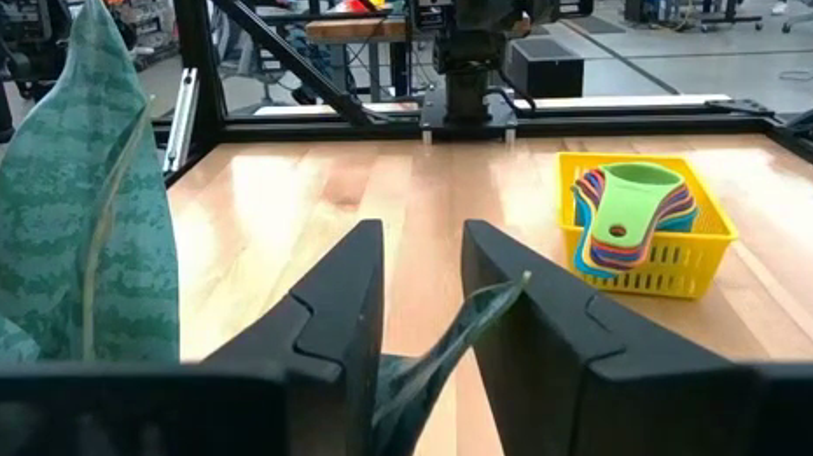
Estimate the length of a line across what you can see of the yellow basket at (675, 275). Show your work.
True size ≈ 11.6 cm
Opposite edges: (560, 223), (733, 228)
Size in pixels = sqrt((733 - 560)^2 + (228 - 223)^2) = 173 px
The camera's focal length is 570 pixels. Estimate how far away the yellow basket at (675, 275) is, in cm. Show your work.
Depth = focal length * true size / size in pixels = 570 * 11.6 / 173 = 38.2 cm
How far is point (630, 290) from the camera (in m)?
0.396
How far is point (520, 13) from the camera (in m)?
0.552
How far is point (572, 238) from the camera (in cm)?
40.8
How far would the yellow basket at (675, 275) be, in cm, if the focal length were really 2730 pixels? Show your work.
Depth = focal length * true size / size in pixels = 2730 * 11.6 / 173 = 183.1 cm
